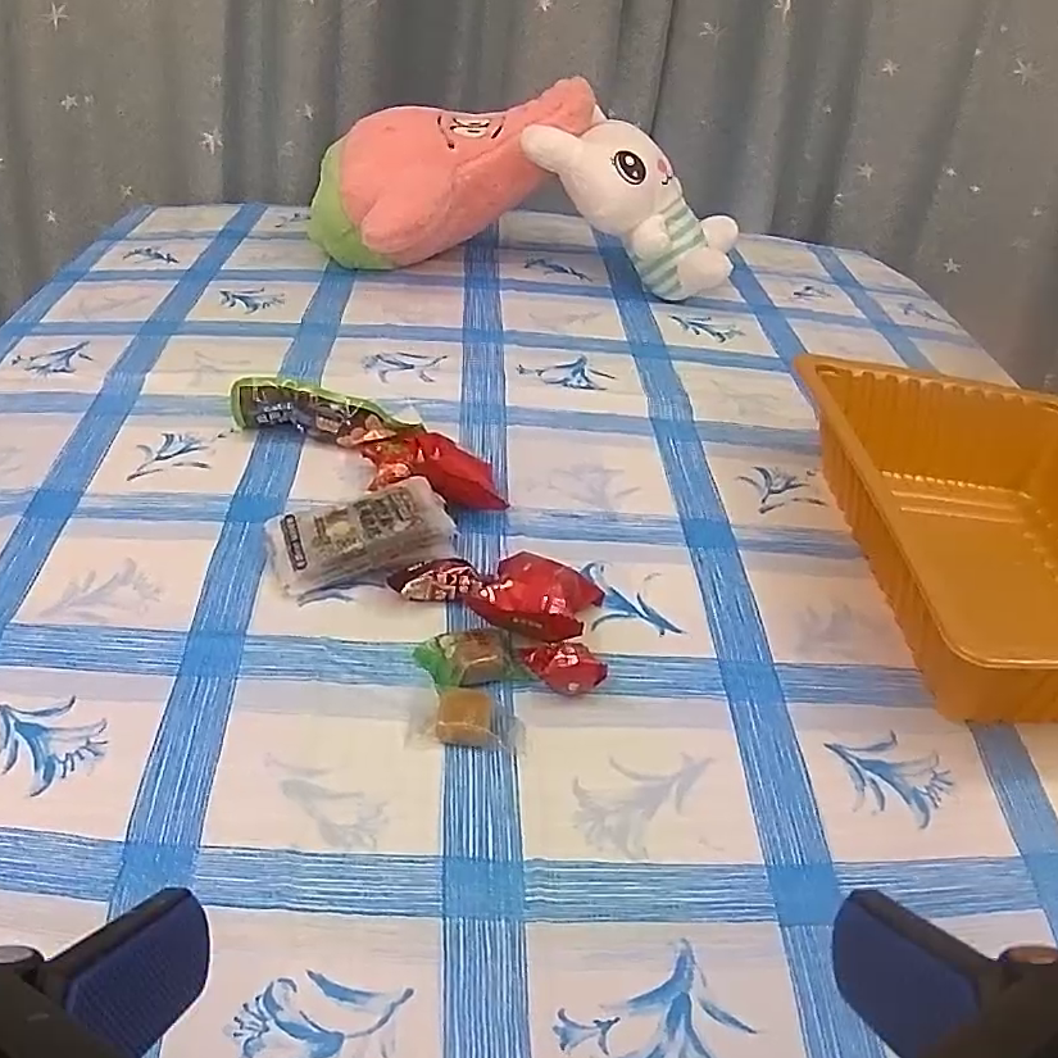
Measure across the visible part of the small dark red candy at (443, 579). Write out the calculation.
Physical span ≈ 4.0 cm
Endpoints: (389, 584), (479, 576)
Span in pixels = sqrt((479 - 389)^2 + (584 - 576)^2) = 90 px
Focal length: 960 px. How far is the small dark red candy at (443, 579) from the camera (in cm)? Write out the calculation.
Distance from the camera = focal length * physical span / span in pixels = 960 * 4.0 / 90 = 42.7 cm
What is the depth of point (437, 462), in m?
0.464
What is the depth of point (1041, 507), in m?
0.553
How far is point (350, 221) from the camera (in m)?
0.662
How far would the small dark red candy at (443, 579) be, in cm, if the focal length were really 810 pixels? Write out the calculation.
Distance from the camera = focal length * physical span / span in pixels = 810 * 4.0 / 90 = 36.0 cm
